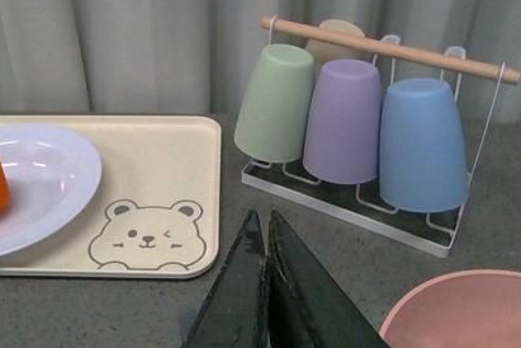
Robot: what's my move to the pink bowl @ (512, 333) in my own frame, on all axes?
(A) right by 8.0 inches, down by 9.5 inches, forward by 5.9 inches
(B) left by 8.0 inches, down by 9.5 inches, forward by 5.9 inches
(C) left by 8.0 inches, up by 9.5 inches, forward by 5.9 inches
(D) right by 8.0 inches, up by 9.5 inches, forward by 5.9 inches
(A)
